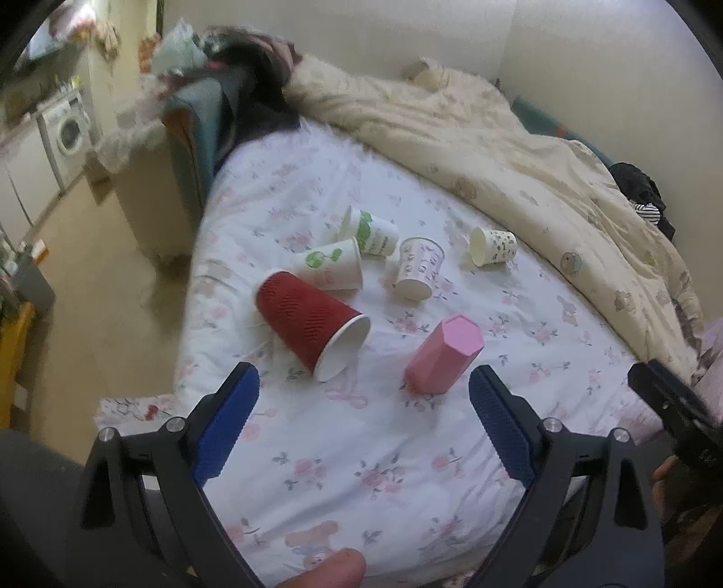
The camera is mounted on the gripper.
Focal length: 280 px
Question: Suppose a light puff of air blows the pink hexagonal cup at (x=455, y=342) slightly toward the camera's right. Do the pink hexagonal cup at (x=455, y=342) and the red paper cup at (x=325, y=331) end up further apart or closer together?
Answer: further apart

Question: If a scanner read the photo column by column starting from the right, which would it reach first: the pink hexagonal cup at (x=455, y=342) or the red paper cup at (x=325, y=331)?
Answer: the pink hexagonal cup

